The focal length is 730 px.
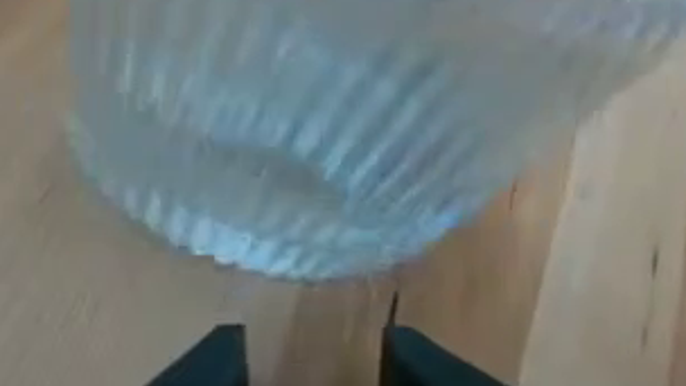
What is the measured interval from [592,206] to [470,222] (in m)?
0.027

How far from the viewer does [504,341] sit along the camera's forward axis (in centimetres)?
12.5

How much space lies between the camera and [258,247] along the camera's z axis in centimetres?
11.5

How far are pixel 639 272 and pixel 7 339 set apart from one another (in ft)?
0.363

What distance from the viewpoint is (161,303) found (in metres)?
0.110

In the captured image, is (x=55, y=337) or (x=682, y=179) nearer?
(x=55, y=337)

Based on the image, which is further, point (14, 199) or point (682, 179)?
point (682, 179)

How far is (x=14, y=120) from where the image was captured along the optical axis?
11.7 cm

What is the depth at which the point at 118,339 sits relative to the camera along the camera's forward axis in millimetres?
105

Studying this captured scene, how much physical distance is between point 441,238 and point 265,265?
0.033 meters

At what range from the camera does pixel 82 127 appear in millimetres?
115

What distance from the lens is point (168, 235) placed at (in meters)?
0.115

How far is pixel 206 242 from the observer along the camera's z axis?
0.377 ft

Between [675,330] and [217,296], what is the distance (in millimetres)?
83

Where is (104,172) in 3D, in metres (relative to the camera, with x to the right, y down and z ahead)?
(-0.038, -0.003, 0.114)

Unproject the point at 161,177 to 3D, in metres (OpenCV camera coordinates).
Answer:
(-0.028, -0.002, 0.109)

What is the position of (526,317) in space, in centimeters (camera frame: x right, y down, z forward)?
(3.1, 2.1, 12.9)

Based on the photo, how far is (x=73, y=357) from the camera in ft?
0.333

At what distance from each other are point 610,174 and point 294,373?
0.078 meters

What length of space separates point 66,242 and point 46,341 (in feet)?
0.053

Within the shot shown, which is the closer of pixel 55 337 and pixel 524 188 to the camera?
pixel 55 337
